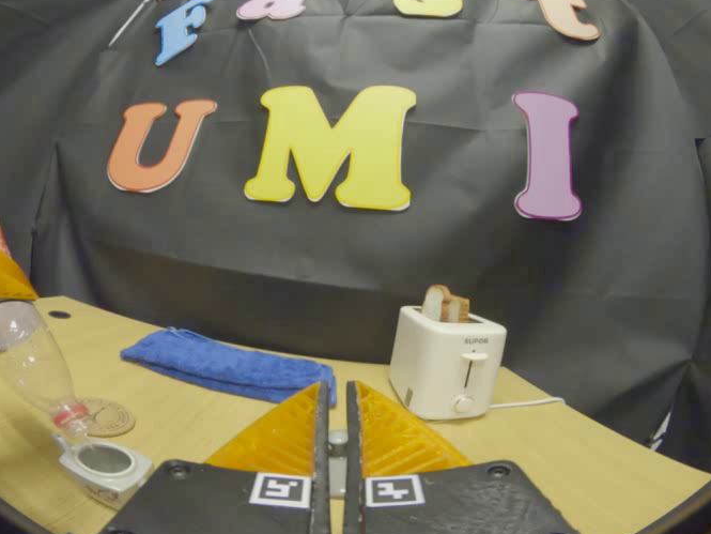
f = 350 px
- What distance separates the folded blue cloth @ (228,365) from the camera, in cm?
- 51.5cm.
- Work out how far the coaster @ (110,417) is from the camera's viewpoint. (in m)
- 0.288m.
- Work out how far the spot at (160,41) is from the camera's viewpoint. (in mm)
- 743mm.
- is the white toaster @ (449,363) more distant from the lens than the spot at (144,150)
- Nope.
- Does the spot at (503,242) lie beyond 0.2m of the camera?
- Yep.
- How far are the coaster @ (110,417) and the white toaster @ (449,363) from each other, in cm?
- 43.4cm.
